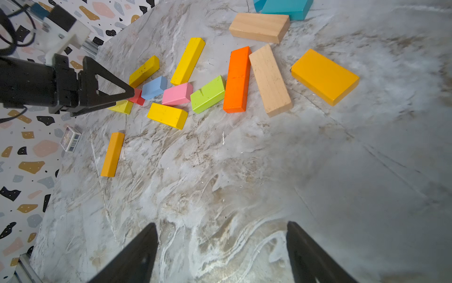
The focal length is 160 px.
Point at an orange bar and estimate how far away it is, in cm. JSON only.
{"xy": [236, 95], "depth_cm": 21.2}
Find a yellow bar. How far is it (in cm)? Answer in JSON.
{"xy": [115, 145], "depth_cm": 34.1}
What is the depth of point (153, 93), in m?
0.32
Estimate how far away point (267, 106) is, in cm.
18.6
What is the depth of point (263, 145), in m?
0.19
